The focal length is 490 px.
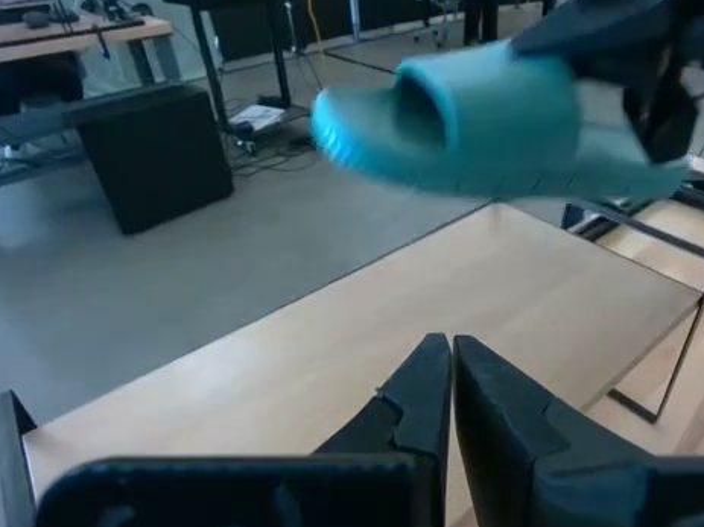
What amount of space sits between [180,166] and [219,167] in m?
0.206

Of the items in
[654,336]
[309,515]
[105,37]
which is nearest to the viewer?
[309,515]

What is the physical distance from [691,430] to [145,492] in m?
0.512

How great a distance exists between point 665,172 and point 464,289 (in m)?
0.168

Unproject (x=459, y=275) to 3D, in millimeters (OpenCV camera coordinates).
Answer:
(92, 10, 407)

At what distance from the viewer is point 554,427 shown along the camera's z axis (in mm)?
62

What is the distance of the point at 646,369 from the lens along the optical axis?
478 mm

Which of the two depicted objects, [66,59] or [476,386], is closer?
[476,386]

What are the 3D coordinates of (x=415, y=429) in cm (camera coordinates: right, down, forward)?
(0.8, 2.2, 6.4)

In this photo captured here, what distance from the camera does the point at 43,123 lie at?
2368mm

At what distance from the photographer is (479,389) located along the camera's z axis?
0.077m

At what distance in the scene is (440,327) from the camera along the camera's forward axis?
35.9 cm

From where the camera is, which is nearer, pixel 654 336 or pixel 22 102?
pixel 654 336

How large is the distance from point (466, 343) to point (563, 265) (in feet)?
1.120

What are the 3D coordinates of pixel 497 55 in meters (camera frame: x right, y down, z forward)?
(0.074, -0.105, 0.242)

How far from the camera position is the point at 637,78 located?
0.235 m

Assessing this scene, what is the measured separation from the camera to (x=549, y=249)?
0.419 m

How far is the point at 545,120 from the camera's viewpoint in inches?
9.14

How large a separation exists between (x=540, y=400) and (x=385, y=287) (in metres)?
0.336

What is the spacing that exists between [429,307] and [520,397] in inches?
12.19

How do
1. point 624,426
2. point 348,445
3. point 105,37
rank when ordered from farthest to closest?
point 105,37, point 624,426, point 348,445

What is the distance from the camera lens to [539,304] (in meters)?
0.361

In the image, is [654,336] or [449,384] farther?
[654,336]
